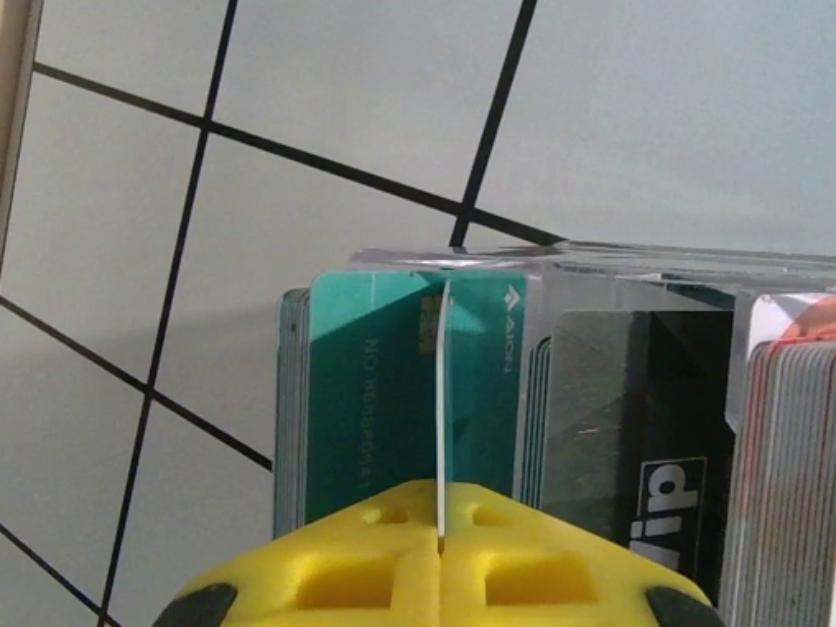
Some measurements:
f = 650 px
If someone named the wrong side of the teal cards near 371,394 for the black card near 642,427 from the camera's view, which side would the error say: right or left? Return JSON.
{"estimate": "left"}

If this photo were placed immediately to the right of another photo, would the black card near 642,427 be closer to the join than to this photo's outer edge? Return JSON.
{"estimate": "no"}

